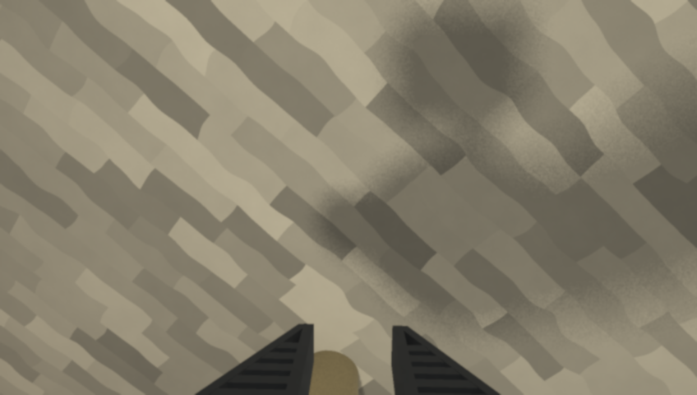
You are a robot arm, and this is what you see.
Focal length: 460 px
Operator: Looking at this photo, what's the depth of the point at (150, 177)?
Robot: 13.4 inches
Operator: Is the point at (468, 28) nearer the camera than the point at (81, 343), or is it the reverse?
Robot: the point at (468, 28)
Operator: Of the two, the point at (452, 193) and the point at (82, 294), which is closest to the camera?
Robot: the point at (452, 193)
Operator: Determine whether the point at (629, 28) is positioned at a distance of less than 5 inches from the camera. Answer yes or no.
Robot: no
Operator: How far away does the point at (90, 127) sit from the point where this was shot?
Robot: 13.1 inches
